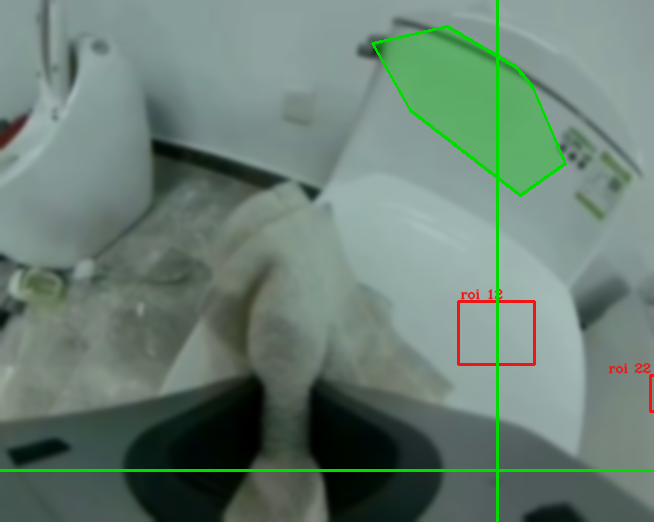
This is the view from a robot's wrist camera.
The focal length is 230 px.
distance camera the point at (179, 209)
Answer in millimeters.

759 millimetres

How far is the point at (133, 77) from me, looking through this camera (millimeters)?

407 millimetres

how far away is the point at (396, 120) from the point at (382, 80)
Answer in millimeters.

53 millimetres

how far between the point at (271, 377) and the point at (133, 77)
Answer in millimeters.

843 millimetres

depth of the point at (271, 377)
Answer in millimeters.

92 millimetres

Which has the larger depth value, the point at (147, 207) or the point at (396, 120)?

The point at (147, 207)

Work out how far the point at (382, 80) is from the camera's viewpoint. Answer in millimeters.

246 millimetres

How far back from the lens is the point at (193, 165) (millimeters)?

912 millimetres

